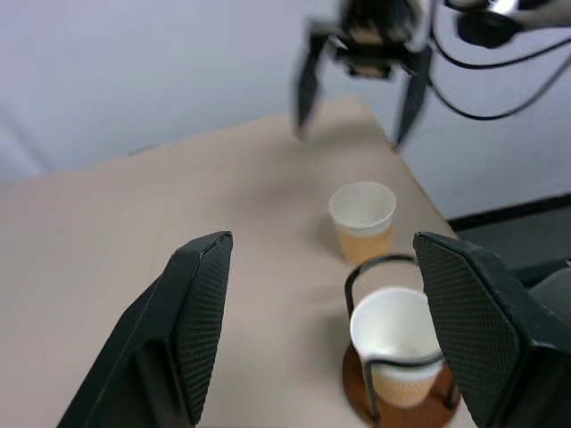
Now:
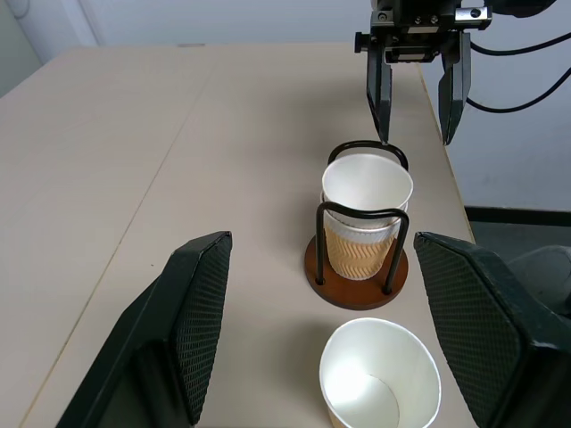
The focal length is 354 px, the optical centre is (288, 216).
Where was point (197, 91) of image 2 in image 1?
[163, 200]
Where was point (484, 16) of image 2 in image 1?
moved
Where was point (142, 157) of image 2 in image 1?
[125, 295]
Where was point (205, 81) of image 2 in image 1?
[168, 187]
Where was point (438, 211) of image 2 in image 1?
hidden
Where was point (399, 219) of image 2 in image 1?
hidden
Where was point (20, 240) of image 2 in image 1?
out of view
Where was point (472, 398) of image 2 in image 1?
on the gripper
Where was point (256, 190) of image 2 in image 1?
[260, 304]
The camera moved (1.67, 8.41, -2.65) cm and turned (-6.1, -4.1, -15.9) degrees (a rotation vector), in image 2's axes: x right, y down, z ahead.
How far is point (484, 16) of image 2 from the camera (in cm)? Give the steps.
Same point in image 1: it moved, so can't triangulate
Depth ≈ 22.4 cm
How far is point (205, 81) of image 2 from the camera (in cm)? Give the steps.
Same point in image 1: (168, 187)
Lens distortion: small
With the camera's turn undone = (168, 187) rotated by (6.1, 4.1, 15.9) degrees = (211, 122)
Parallax in y = 122 - 81 = 41 px
Pixels from centre = 122 - 216 = -94 px
Depth = (focal length · move down - pixels from centre · move ahead) / parallax = (354 · 8.41 - (-94) · (-2.65)) / 41 = (2977.14 - 249.1) / 41 = 2728.04 / 41 = 66.5 cm
